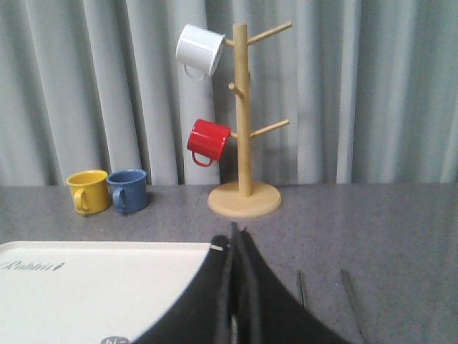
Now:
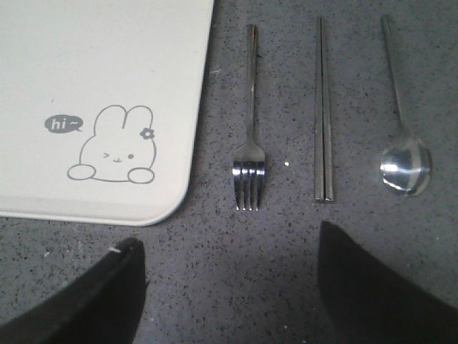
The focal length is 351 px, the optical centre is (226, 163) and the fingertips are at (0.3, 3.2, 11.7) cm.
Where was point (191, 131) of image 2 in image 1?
out of view
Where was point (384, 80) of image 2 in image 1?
[349, 311]
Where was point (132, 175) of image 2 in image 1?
out of view
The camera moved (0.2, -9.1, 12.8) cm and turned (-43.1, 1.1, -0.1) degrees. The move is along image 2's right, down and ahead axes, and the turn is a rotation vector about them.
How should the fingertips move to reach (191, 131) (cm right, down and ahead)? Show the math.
Match in image 1: out of view, so can't triangulate
Depth by eye ≈ 27.5 cm
Right of the camera = (x − centre x) × depth ÷ focal length = (191 − 226) × 27.5 ÷ 351 = -2.7 cm
Down from the camera = (y − centre y) × depth ÷ focal length = (131 − 163) × 27.5 ÷ 351 = -2.5 cm
From the fingertips = (right, down, depth) − fingertips = (-2.7, -2.5, 27.5) − (0.3, 3.2, 11.7) = (-3.0, -5.7, 15.8) cm
Between the fingers? no
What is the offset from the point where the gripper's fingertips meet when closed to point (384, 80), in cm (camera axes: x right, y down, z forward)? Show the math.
Match in image 1: (349, 311)
Lens distortion: too large to triangulate
Depth by eye ≈ 30.5 cm
Right of the camera ≈ 13.6 cm
Down from the camera ≈ -7.1 cm
From the fingertips = (right, down, depth) − fingertips = (13.6, -7.1, 30.5) − (0.3, 3.2, 11.7) = (13.3, -10.3, 18.8) cm
Between the fingers? no
